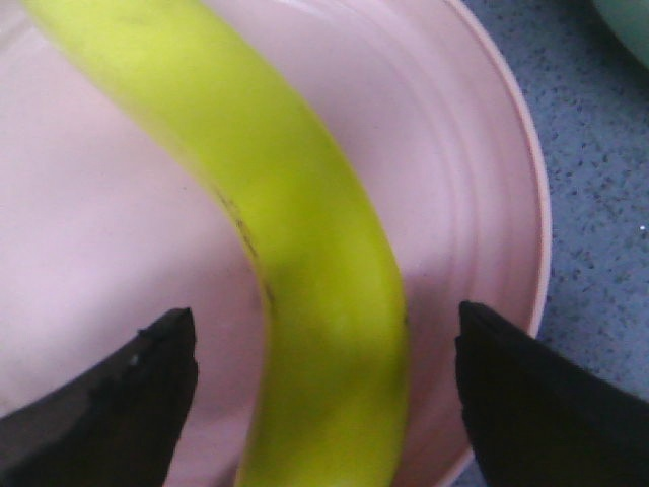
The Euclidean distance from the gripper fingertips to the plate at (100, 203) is 8.5 cm.
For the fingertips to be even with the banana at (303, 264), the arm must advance 1.7 cm.
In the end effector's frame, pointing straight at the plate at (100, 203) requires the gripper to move up.
